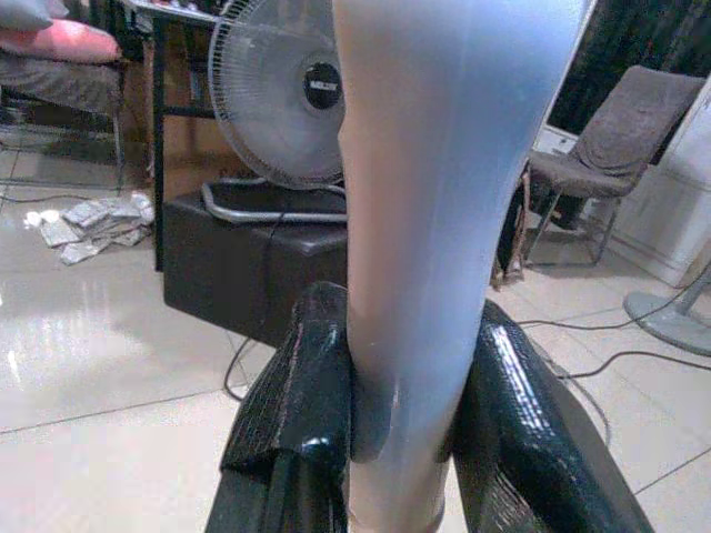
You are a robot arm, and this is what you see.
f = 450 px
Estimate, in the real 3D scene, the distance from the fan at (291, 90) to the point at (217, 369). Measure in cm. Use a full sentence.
Measured point to point, the fan at (291, 90) and the point at (217, 369) are 60.6 cm apart.
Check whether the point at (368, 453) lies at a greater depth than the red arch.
There isn't a red arch in this view.
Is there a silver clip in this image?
no
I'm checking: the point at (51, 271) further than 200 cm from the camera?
no
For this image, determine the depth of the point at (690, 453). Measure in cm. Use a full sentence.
The distance from the camera to the point at (690, 453) is 109.6 cm.
